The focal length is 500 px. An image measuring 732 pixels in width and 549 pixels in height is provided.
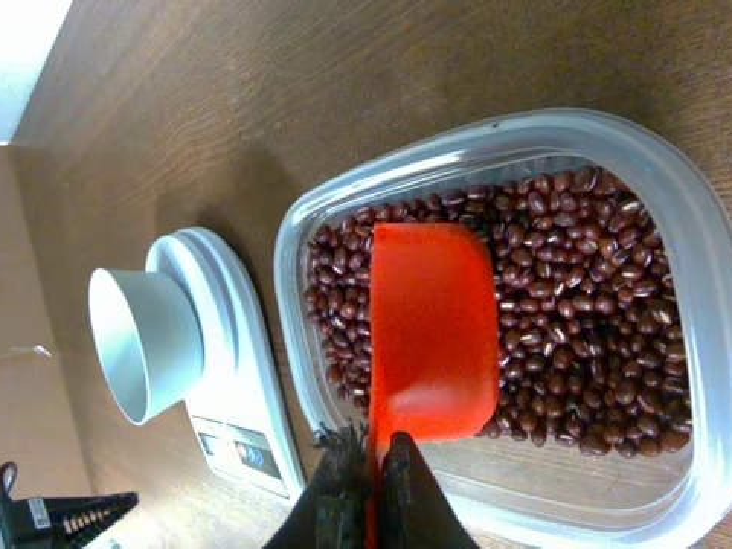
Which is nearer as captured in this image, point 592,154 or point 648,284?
point 592,154

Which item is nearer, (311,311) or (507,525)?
(507,525)

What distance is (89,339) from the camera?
81.1 centimetres

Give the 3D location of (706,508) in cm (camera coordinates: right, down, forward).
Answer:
(7.3, 5.0, 10.3)

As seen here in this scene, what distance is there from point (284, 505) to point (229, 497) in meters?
0.115

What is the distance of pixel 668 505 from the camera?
0.113 m

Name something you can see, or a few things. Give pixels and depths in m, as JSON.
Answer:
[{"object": "bowl", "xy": [142, 343], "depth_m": 0.330}, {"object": "scoop", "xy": [429, 330], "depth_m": 0.116}]

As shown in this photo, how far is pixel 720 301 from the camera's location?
0.309ft

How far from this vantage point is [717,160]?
5.94 inches

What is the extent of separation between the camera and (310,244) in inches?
8.01

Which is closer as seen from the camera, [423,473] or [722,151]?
[423,473]

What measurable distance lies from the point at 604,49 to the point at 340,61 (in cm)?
14.4

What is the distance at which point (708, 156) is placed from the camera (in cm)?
15.3

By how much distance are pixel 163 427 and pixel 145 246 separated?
9.00 inches

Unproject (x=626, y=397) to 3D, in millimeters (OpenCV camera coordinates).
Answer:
(79, 37, 147)

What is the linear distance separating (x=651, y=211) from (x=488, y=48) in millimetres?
129

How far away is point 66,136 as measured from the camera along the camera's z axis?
27.37 inches

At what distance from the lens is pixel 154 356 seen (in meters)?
0.337
